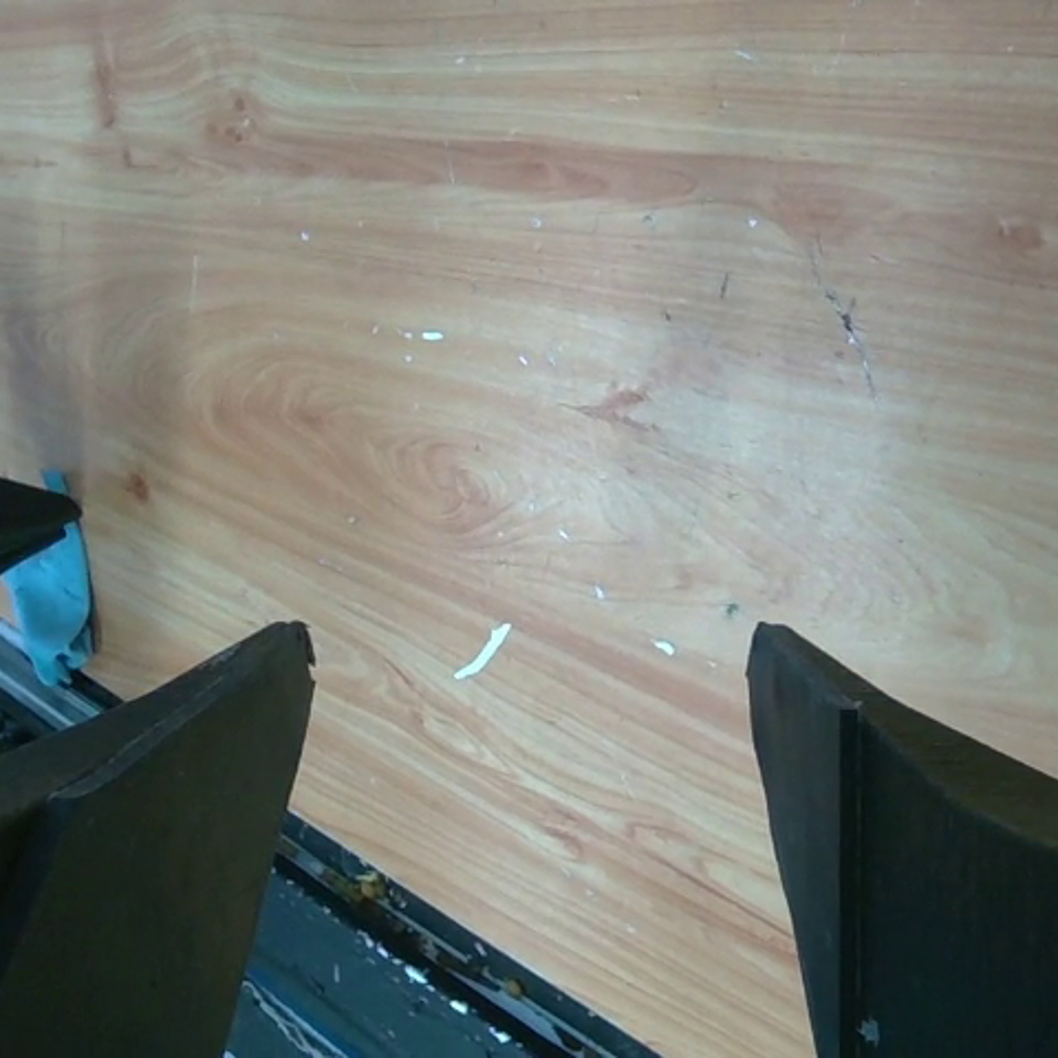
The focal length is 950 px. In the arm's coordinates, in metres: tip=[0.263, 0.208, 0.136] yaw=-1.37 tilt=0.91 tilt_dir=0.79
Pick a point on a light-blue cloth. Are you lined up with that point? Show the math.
Light-blue cloth: pixel (49, 583)
Where the gripper would land if it went straight down: (813, 544)
Offset right in the image ≈ -0.402 m
Offset up in the image ≈ -0.061 m
Image right, in the arm's axes = (cos(yaw), sin(yaw)) = (cos(-1.37), sin(-1.37)) = (0.199, -0.980)
Image up, in the arm's axes = (-sin(yaw), cos(yaw)) = (0.980, 0.199)
Move = offset right · image right + offset up · image up = -0.402 · (0.199, -0.980) + (-0.061) · (0.980, 0.199) = (-0.140, 0.382) m
New position = tip + move = (0.263, 0.208) + (-0.140, 0.382) = (0.123, 0.590) m
Length of the move = √((-0.140)² + 0.382²) = 0.407 m
Lined up (within 0.02 m)? 0.407 ≥ 0.02, so no
